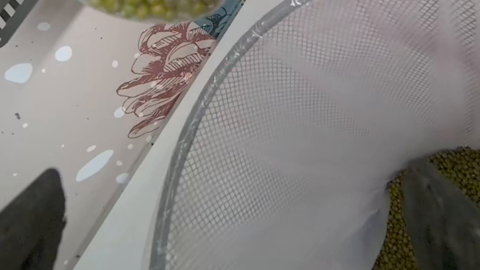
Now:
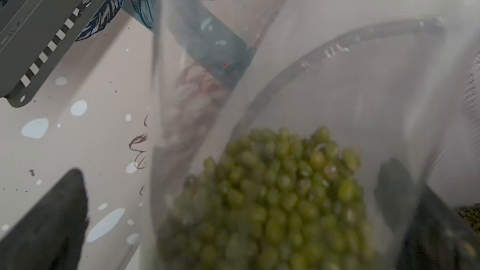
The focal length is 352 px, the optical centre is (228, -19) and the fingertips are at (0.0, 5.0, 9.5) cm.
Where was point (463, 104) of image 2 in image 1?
[460, 47]
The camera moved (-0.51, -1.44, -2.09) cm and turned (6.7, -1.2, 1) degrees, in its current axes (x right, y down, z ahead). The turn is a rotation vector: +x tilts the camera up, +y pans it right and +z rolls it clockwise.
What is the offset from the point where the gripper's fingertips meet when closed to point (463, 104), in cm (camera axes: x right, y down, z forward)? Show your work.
Match in image 1: (460, 47)
Lens distortion: small, but non-square pixels can throw off triangulation
Depth by eye: about 22.2 cm
Right of the camera: about 14.9 cm
Down from the camera: about 7.3 cm
From the fingertips = (right, down, depth) - fingertips = (14.9, 7.3, 22.2) - (0.0, 5.0, 9.5) = (14.9, 2.3, 12.7) cm
Would closing now pinch that exact spot? no
